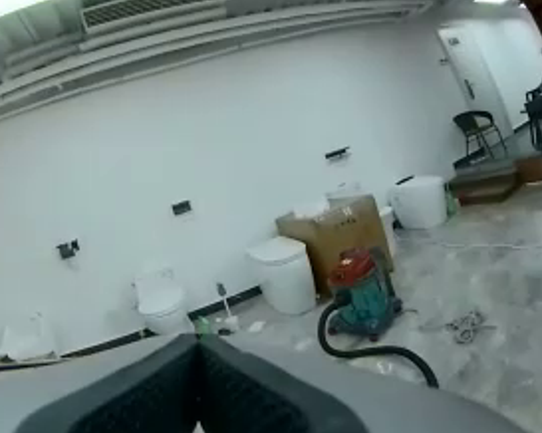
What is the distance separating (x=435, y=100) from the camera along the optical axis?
3.94m

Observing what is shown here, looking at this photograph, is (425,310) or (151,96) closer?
(425,310)

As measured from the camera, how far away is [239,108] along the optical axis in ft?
9.60

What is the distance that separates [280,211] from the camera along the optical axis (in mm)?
3047

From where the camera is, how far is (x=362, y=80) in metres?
3.48

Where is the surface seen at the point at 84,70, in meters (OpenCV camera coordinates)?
(-1.585, -1.277, 2.085)

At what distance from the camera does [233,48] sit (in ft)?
9.36

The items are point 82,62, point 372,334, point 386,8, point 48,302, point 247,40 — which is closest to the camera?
point 372,334

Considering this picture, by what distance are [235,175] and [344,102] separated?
1586 mm

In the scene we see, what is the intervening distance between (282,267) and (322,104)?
199.5 cm

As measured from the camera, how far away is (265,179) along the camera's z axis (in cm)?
299.7

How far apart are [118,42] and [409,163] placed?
3.50 meters

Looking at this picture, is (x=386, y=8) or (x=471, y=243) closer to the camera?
(x=471, y=243)

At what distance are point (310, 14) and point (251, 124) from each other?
1.36 meters

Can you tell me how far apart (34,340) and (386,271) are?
2574 mm

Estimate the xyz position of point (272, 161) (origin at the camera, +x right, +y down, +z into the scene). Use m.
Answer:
(0.029, -0.549, 3.033)

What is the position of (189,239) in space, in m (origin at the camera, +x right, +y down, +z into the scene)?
(-0.747, 0.222, 2.724)

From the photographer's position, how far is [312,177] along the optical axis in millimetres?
3184

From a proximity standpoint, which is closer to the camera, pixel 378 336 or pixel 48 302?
pixel 378 336

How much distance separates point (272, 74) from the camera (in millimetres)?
3070

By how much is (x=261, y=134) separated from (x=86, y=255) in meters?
2.08

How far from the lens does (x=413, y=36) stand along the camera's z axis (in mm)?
3897

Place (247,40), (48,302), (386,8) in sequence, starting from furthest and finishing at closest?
1. (386,8)
2. (247,40)
3. (48,302)
